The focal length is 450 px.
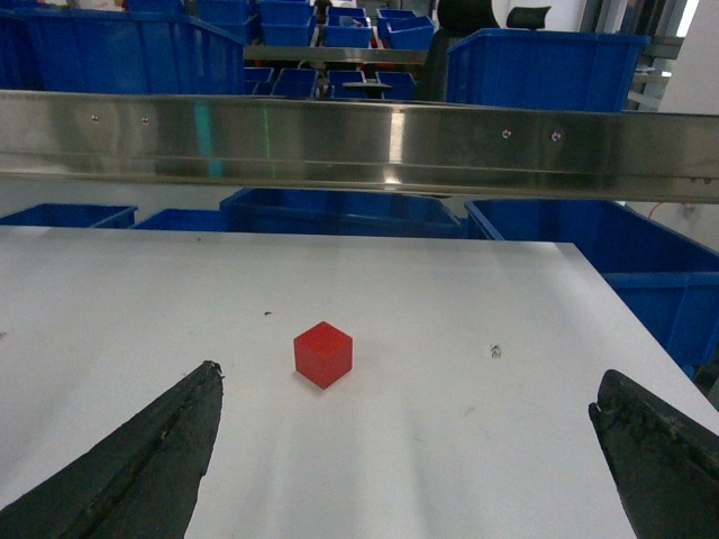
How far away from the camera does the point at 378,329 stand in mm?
438

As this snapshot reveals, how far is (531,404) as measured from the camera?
361 millimetres

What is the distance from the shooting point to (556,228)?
3.603ft

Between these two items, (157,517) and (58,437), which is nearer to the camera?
(157,517)

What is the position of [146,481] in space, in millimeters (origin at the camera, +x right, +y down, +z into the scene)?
(-35, 32, 70)

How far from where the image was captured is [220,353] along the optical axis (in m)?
0.40

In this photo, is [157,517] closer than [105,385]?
Yes

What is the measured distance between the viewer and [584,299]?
498mm

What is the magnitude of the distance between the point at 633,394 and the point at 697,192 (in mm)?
582

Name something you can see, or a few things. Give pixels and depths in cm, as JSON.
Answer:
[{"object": "magnetic block", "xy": [324, 354], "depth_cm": 35.7}]

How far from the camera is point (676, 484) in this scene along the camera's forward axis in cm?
7.7

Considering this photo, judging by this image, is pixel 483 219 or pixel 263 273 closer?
pixel 263 273

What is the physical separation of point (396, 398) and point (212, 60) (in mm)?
975

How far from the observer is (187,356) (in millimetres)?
397

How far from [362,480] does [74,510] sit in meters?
0.26

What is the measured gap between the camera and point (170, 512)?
78mm

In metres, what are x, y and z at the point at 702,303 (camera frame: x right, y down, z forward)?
(0.524, 0.038, 0.704)

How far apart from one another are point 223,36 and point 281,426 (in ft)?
3.18
